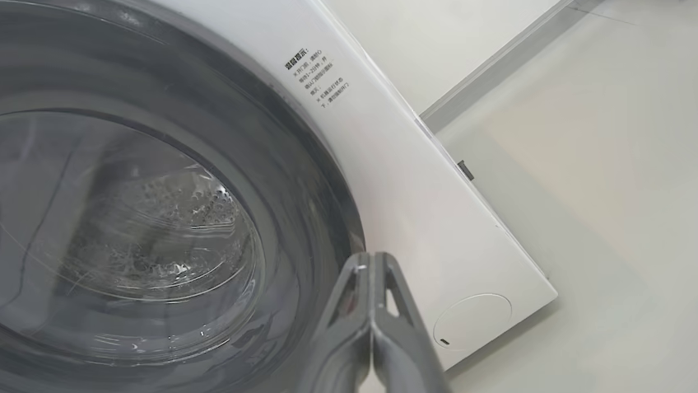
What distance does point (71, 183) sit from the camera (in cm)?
42.8

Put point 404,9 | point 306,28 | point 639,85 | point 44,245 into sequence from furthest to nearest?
point 404,9
point 639,85
point 44,245
point 306,28

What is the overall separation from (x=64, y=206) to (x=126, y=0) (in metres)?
0.237

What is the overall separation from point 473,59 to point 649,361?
0.787 m

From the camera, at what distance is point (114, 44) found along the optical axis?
31.7cm

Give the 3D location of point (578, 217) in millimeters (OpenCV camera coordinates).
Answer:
(378, 32, 648)

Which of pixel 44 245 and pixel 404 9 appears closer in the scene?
pixel 44 245

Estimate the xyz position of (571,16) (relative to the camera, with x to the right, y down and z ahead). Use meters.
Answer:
(0.552, -0.444, 1.034)

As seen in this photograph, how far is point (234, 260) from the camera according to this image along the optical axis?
0.479 metres

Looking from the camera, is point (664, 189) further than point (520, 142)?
No

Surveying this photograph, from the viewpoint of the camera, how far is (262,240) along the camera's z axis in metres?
0.426

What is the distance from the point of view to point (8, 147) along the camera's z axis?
380 millimetres

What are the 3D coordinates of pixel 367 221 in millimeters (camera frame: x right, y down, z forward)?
(19, 27, 433)

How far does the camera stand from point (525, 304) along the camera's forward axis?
53.7 cm

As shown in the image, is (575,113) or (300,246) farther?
(575,113)

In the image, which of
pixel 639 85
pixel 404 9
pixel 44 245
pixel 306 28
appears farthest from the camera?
pixel 404 9

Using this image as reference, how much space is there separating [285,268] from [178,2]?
0.245 m

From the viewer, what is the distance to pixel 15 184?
412 millimetres

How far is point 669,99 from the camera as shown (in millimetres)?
671

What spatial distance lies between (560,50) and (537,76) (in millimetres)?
81

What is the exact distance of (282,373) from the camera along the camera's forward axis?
0.481 m

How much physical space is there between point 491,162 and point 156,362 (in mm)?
748

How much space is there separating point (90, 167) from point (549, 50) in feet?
3.412
